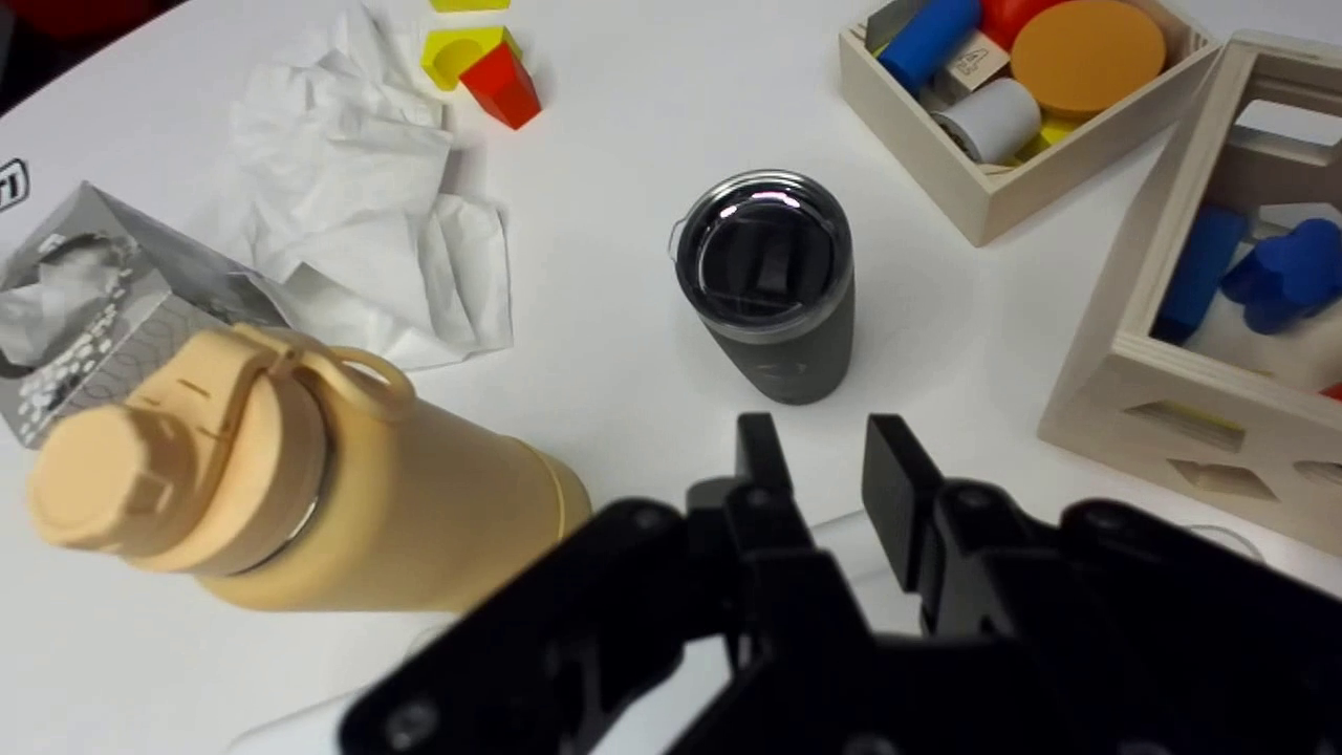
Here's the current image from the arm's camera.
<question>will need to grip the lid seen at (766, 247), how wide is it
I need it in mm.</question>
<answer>roughly 70 mm</answer>
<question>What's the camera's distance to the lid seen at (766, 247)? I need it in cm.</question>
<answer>Estimated at 31.5 cm.</answer>
